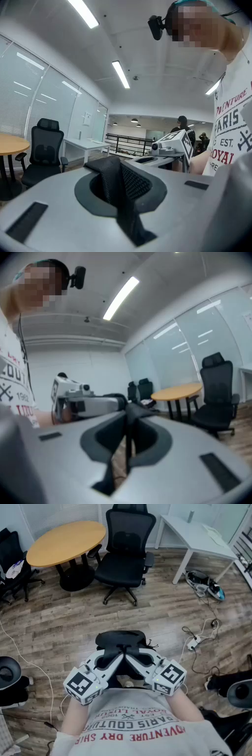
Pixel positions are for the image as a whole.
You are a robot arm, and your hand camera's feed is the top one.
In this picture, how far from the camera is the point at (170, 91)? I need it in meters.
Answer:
2.97 m
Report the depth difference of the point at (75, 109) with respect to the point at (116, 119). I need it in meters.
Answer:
-3.02 m
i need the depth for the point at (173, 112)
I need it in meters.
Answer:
2.99 m
